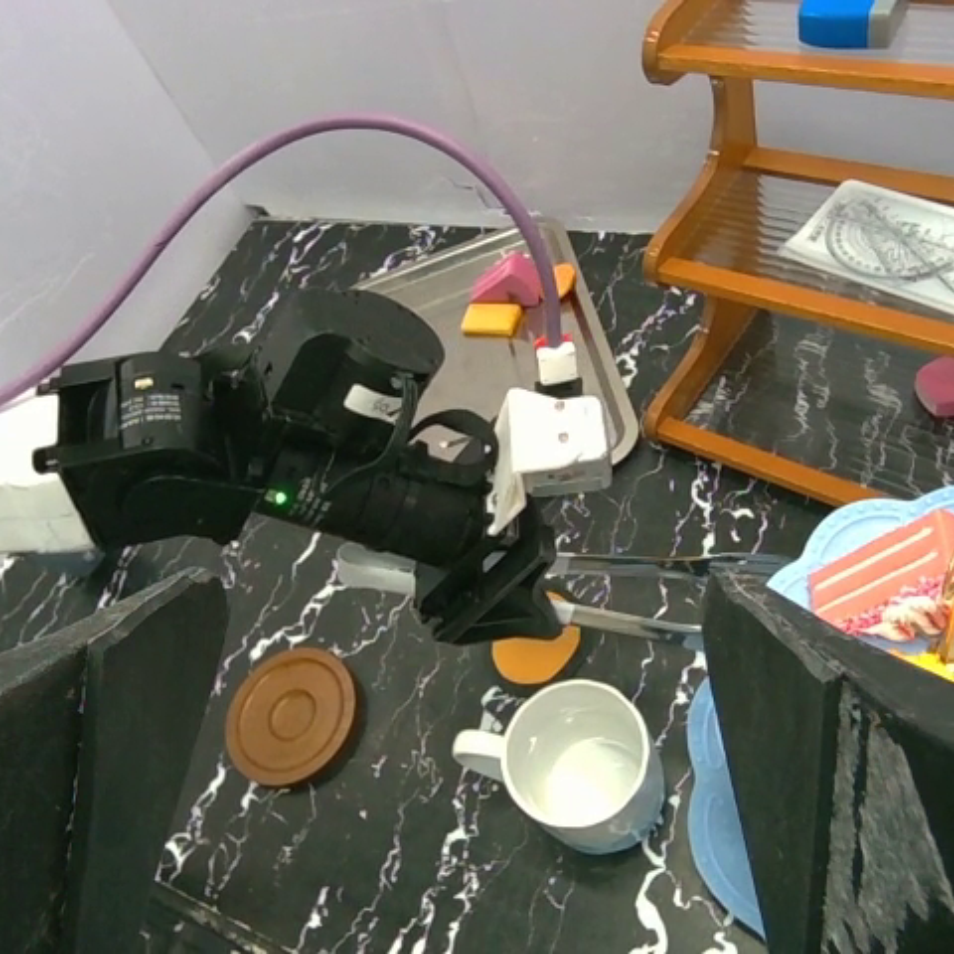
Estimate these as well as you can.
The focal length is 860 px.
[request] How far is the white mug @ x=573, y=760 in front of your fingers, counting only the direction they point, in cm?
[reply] 13.5 cm
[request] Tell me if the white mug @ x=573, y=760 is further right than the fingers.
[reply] yes
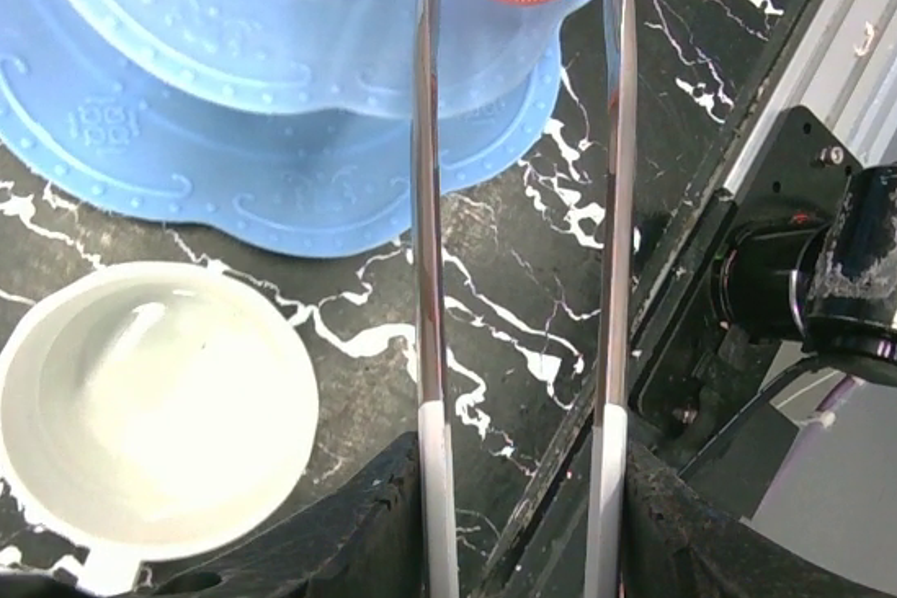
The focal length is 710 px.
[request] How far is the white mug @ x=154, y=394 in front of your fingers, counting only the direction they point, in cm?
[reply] 8.8 cm
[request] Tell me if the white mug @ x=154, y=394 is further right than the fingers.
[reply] no
